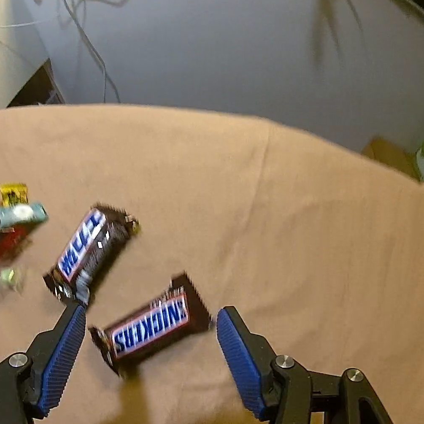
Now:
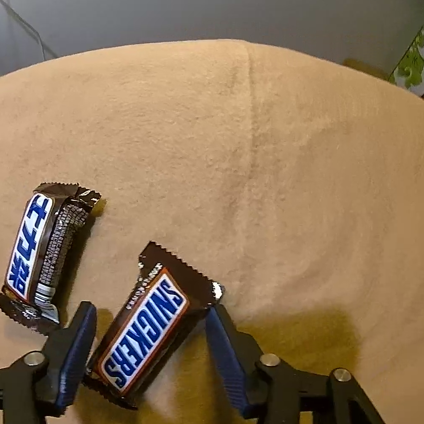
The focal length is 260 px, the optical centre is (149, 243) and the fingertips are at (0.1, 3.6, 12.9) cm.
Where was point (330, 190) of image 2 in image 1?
[302, 252]
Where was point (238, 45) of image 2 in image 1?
[264, 127]
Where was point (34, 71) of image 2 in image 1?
[104, 112]
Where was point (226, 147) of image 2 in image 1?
[232, 207]
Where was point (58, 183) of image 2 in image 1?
[109, 205]
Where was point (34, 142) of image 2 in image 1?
[96, 170]
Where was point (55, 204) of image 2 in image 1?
[107, 220]
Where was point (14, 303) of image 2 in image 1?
[56, 283]
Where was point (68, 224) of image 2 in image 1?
[112, 236]
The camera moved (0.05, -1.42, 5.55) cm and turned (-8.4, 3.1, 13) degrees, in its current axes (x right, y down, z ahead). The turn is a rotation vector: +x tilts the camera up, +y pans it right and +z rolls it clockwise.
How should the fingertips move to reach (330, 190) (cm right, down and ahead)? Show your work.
Same point in image 1: (302, 252)
Lens distortion: too large to triangulate
Depth by eye ~ 11.5 cm
Right of the camera ~ 9.9 cm
Down from the camera ~ -2.9 cm
From the fingertips = (right, down, depth) - fingertips = (9.9, -2.9, 11.5) - (0.1, 3.6, 12.9) = (9.8, -6.5, -1.4) cm
If I closed now, would that point be between the fingertips? no
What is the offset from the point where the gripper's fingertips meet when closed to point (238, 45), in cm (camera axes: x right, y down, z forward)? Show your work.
Same point in image 1: (264, 127)
Lens distortion: too large to triangulate
Depth by eye ~ 14.1 cm
Right of the camera ~ 6.5 cm
Down from the camera ~ -14.5 cm
From the fingertips = (right, down, depth) - fingertips = (6.5, -14.5, 14.1) - (0.1, 3.6, 12.9) = (6.4, -18.1, 1.2) cm
If I closed now, would that point be between the fingertips? no
